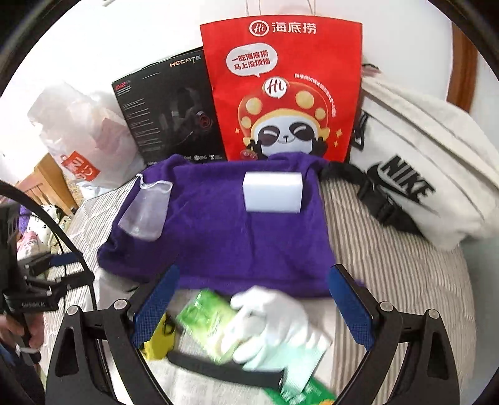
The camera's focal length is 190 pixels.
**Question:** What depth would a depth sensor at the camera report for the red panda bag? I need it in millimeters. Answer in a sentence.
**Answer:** The camera is separated from the red panda bag by 242 mm.

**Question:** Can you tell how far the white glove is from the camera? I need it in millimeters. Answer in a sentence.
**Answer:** In camera coordinates, the white glove has a depth of 145 mm.

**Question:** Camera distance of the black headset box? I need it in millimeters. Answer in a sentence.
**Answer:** The range from the camera to the black headset box is 290 mm.

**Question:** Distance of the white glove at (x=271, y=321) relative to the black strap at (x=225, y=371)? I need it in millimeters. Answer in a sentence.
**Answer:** The actual distance between the black strap and the white glove is close to 87 mm.

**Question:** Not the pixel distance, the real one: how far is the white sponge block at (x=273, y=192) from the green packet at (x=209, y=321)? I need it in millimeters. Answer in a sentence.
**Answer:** As the crow flies, the white sponge block to the green packet is 181 mm.

